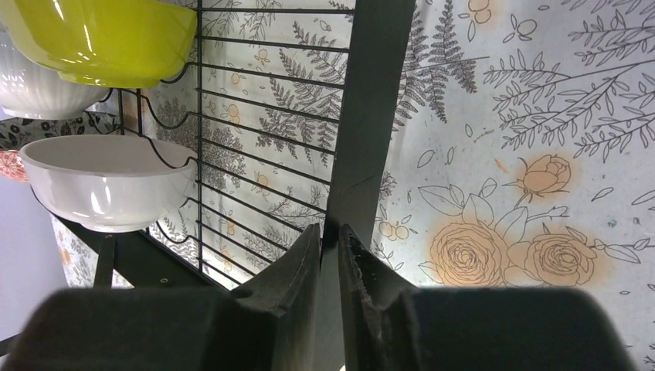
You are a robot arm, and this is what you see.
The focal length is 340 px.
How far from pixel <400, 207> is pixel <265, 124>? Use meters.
About 0.116 m, straight-line.
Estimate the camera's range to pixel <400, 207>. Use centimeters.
That's 19.4 cm.
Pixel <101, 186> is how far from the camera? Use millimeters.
About 209 mm.
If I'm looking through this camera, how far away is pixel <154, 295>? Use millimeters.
34 mm.
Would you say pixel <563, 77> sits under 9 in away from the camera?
Yes.
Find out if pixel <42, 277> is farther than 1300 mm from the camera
No.
